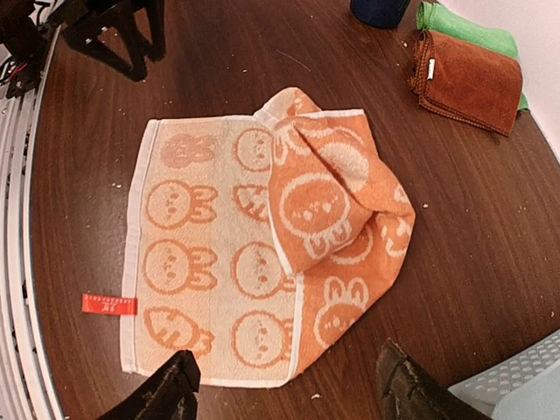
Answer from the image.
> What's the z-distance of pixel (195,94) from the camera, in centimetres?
roughly 30.9 cm
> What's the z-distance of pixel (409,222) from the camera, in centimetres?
roughly 21.9 cm
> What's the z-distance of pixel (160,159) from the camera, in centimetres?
roughly 27.7 cm
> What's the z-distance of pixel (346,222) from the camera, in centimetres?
roughly 21.3 cm
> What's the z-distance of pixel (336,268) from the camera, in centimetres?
roughly 24.7 cm
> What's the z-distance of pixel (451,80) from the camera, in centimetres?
roughly 29.2 cm
